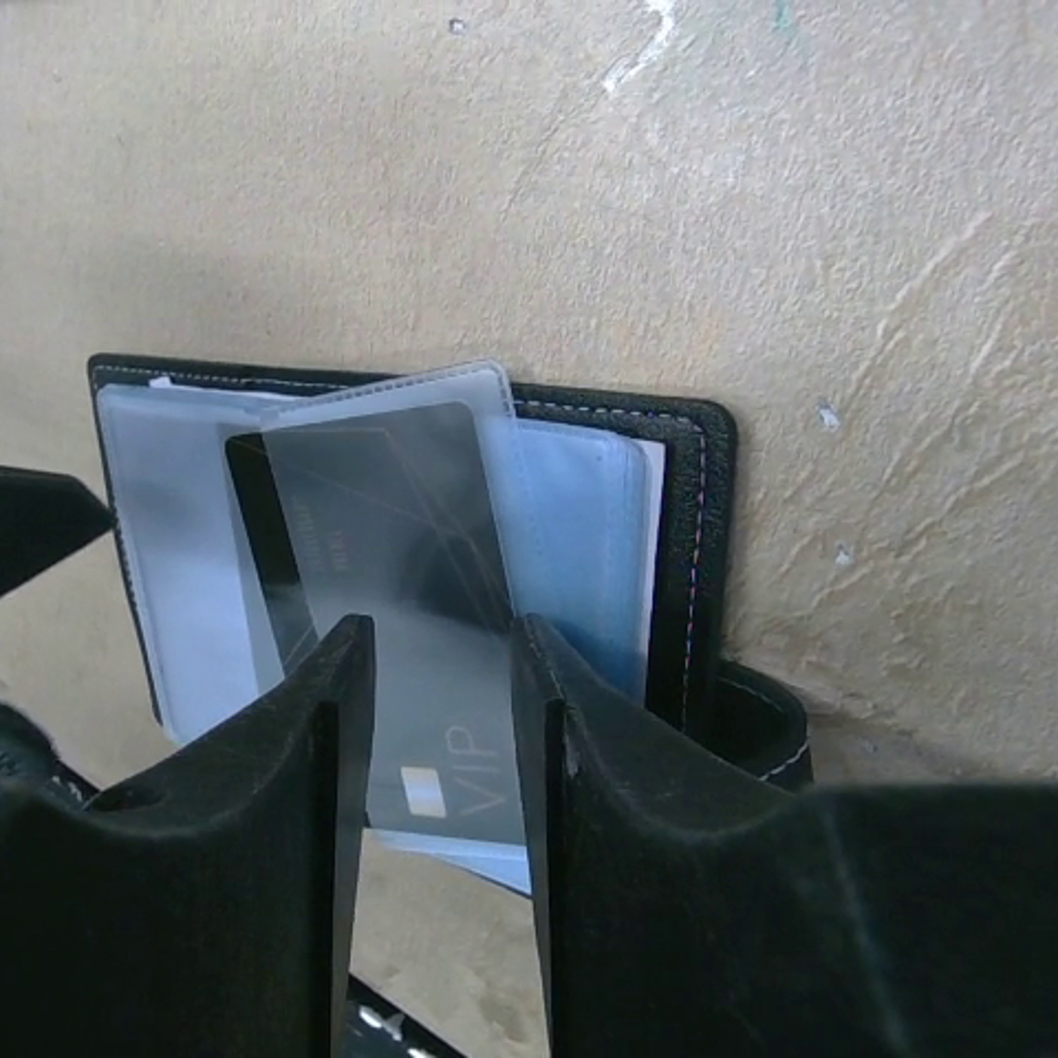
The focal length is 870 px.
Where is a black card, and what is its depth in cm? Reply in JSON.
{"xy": [371, 519], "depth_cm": 15.9}
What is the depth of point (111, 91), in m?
0.180
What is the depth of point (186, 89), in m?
0.166
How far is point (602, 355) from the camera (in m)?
0.131
